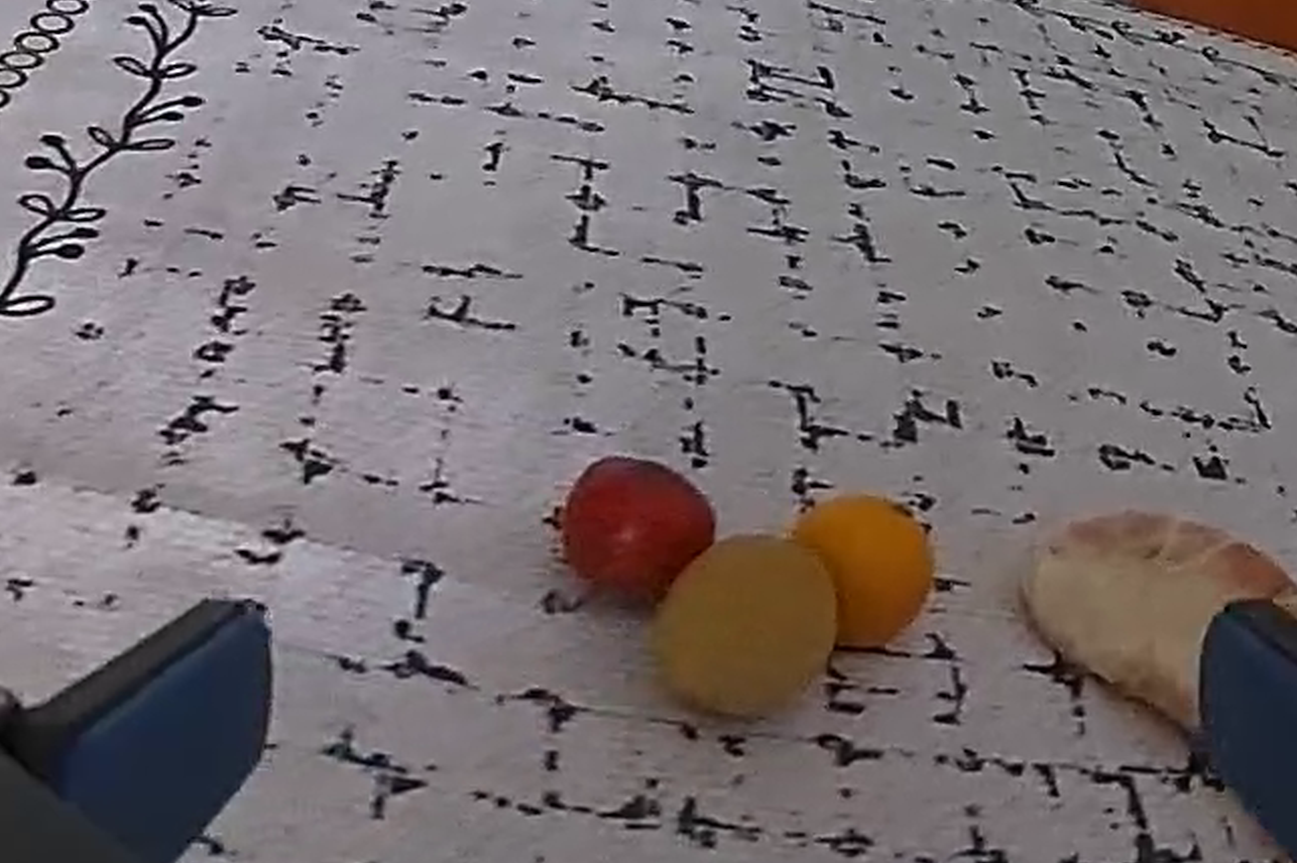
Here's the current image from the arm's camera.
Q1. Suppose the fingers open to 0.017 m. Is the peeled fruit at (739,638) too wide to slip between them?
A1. Yes

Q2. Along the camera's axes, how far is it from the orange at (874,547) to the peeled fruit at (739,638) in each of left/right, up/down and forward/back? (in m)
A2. Left by 0.021 m; down by 0.009 m; back by 0.021 m

